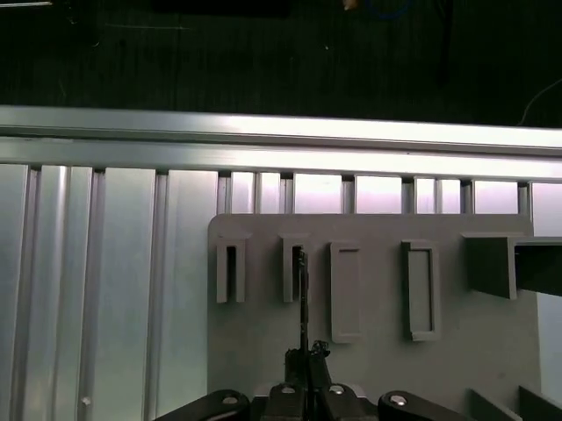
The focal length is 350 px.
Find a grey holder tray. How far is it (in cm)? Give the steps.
Position in the image: (402, 316)
Edges: (208, 314), (536, 314)
Apparent size = 536 − 208 = 328 px
Real size ≈ 20.8 cm
Depth = focal length × real size ÷ apparent size = 350 × 20.8 ÷ 328 = 22.2 cm
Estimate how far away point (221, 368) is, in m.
0.209
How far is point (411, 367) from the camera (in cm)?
21.4
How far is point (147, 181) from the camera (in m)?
0.217
